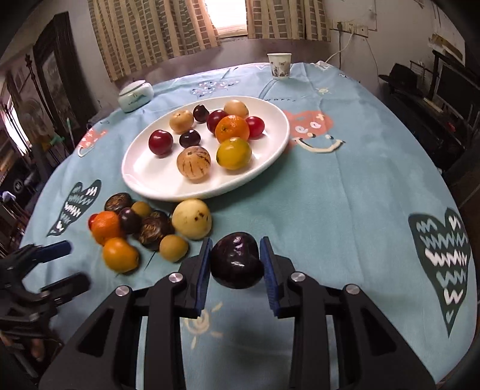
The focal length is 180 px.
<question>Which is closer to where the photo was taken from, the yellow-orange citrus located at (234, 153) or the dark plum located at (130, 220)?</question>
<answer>dark plum</answer>
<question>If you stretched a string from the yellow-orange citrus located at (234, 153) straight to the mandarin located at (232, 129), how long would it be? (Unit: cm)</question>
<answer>4.4</answer>
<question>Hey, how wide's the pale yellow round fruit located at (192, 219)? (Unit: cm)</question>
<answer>3.9</answer>
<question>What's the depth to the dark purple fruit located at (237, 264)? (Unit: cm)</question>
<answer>9.9</answer>
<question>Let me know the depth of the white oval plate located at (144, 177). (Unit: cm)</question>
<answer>24.5</answer>
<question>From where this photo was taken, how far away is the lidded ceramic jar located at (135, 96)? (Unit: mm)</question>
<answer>484</answer>
